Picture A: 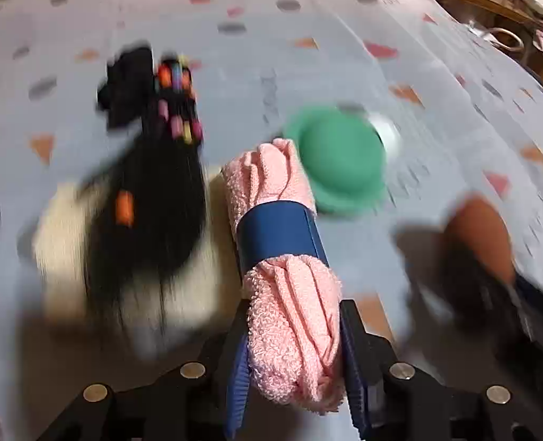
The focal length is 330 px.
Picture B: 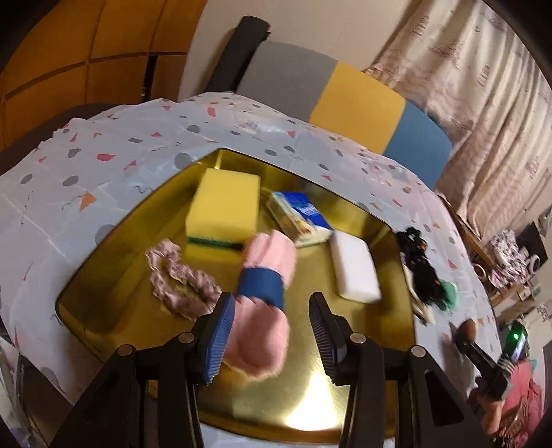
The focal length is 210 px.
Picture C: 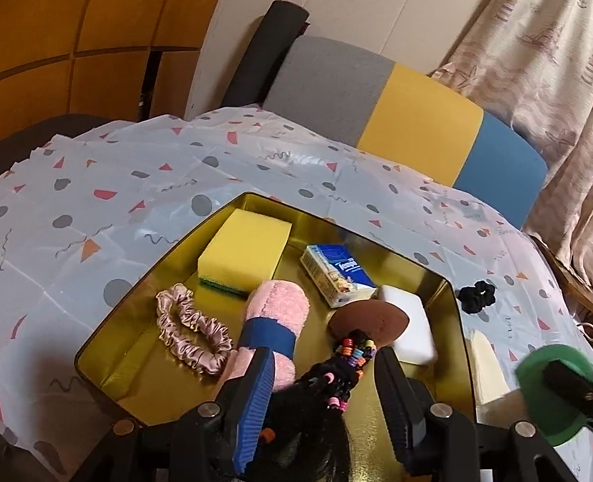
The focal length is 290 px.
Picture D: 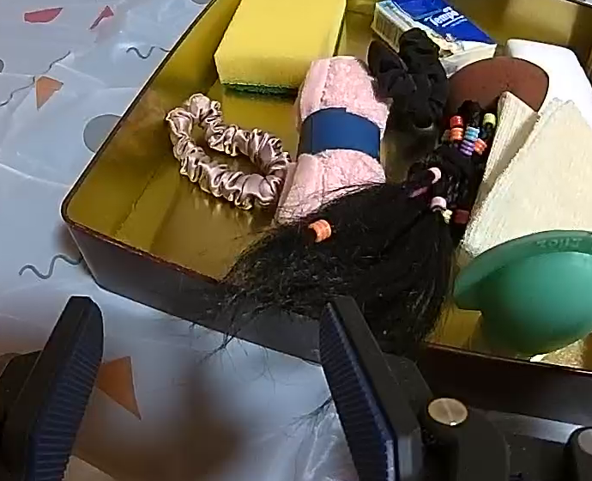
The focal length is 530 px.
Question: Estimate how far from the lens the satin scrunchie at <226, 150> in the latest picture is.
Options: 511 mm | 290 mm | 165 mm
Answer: 290 mm

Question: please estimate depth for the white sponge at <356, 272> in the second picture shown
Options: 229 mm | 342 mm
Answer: 229 mm

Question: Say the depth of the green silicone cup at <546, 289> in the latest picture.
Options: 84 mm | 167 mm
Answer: 167 mm

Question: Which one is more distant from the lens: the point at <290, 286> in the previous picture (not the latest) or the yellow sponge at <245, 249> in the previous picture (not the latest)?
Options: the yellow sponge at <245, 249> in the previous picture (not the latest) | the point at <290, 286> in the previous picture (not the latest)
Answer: the yellow sponge at <245, 249> in the previous picture (not the latest)

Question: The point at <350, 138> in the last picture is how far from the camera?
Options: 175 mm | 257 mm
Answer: 257 mm

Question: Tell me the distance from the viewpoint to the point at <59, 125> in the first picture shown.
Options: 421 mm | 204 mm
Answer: 204 mm

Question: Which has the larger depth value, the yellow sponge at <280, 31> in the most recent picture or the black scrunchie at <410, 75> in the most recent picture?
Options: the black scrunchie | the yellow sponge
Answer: the yellow sponge

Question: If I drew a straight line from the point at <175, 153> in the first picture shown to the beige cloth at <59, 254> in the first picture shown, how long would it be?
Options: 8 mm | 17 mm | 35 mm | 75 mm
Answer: 75 mm

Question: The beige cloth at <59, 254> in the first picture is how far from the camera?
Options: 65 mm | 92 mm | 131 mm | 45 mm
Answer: 131 mm

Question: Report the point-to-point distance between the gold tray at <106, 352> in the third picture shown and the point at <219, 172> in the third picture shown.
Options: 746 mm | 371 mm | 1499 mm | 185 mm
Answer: 371 mm

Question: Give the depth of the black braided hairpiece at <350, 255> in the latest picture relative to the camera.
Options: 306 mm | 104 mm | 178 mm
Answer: 178 mm

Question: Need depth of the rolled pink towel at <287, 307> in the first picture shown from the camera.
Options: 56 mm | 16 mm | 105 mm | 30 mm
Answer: 105 mm

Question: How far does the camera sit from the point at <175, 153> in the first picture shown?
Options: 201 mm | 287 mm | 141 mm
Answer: 141 mm

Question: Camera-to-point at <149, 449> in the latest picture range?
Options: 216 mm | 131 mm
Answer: 216 mm

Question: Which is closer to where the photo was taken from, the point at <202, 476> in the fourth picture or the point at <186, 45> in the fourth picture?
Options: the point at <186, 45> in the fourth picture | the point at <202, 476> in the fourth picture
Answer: the point at <202, 476> in the fourth picture

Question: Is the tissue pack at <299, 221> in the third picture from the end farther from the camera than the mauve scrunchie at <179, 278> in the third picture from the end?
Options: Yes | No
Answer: Yes

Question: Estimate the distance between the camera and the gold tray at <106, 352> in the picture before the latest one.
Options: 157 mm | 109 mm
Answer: 157 mm

